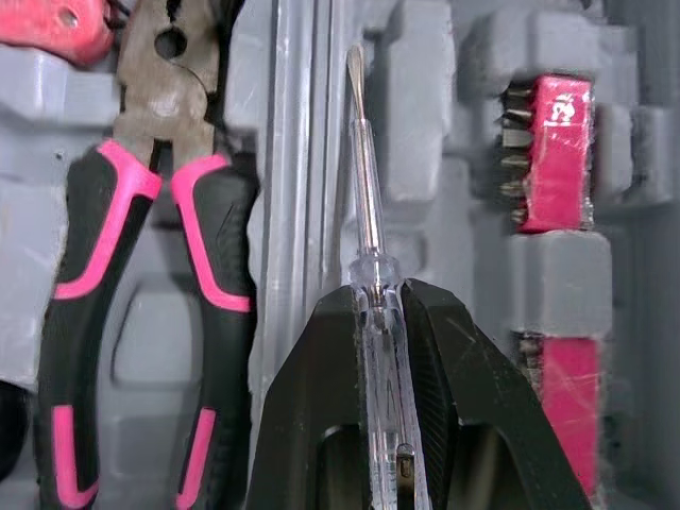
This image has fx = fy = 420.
What distance is there between the pliers near (171, 101) and the spot at (213, 285)?
A) 22 cm
B) 5 cm
C) 46 cm
D) 11 cm
B) 5 cm
Give an estimate of the distance between the spot at (465, 85) and the spot at (615, 240).
A) 3 cm
B) 7 cm
B) 7 cm
Is the pliers near (171, 101) less than 5 cm away from where the picture was taken?
A) No
B) Yes
A) No
How far from the camera would you say the spot at (157, 493) is?
A) 18 cm
B) 11 cm
B) 11 cm
What's the distance to the spot at (530, 295) from the camera position?
A) 6 cm
B) 12 cm
B) 12 cm
